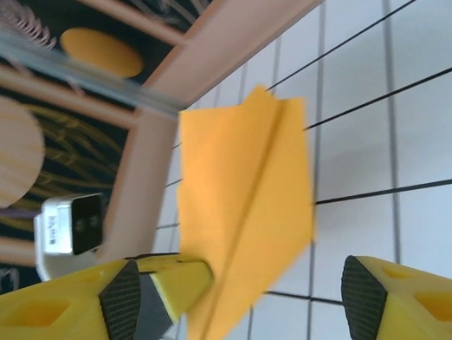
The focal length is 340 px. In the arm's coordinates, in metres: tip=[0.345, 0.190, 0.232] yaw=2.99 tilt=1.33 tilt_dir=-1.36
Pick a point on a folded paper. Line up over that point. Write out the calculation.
Folded paper: at (247, 198)
Where the gripper would land: right of the picture
Error right in the picture ≈ -0.090 m
Error up in the picture ≈ 0.090 m
Picture right, in the arm's axes = (cos(yaw), sin(yaw)) = (cos(2.99), sin(2.99)) = (-0.989, 0.151)
Picture up, in the arm's axes = (-sin(yaw), cos(yaw)) = (-0.151, -0.989)
Move = error right × picture right + error up × picture up = -0.090 × (-0.989, 0.151) + 0.090 × (-0.151, -0.989) = (0.075, -0.103) m
Goal = tip + move = (0.345, 0.190) + (0.075, -0.103) = (0.420, 0.087) m
Length of the move = √(0.075² + (-0.103)²) = 0.127 m
Lined up before moving (within 0.02 m)? 0.127 ≥ 0.02, so no
